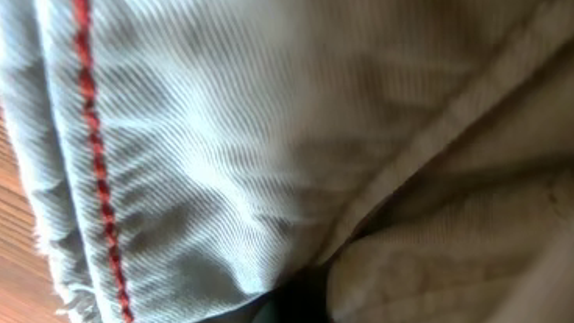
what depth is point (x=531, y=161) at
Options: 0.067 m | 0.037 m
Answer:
0.067 m
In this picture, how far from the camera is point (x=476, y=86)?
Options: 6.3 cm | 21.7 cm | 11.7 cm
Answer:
6.3 cm
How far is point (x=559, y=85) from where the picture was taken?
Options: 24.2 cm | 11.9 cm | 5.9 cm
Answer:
5.9 cm
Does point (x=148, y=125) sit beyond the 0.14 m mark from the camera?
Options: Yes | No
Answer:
No
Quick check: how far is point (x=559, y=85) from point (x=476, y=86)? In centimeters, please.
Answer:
1.0 cm
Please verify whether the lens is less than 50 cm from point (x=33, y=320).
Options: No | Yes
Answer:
Yes
